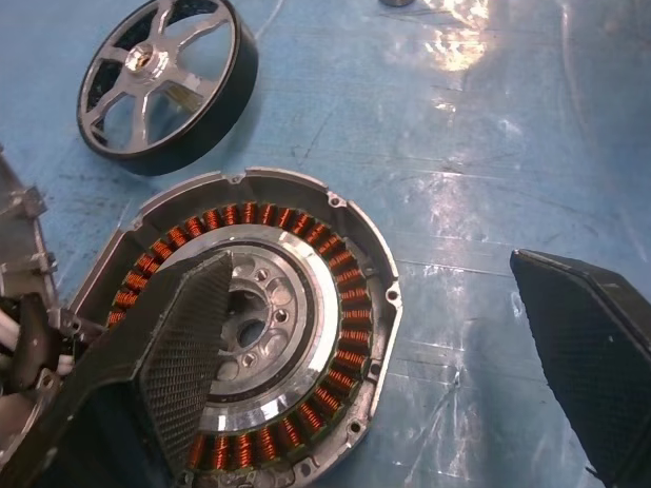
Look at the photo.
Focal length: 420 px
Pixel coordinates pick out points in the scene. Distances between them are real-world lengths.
### Give me the direct distance from the spot at (304, 53) to the spot at (322, 131). A rough figure will do. Don't use digits.
Five centimetres

### From where the camera is, is the spot at (422, 276) the more distant one compared to the spot at (356, 287)? Reply YES or NO.
YES

### In this picture, how far from the camera is the spot at (322, 131)? A rough figure will do. Don't use digits.
Eighteen centimetres

### between the spot at (568, 177) and the spot at (98, 160) which is further from camera
The spot at (98, 160)

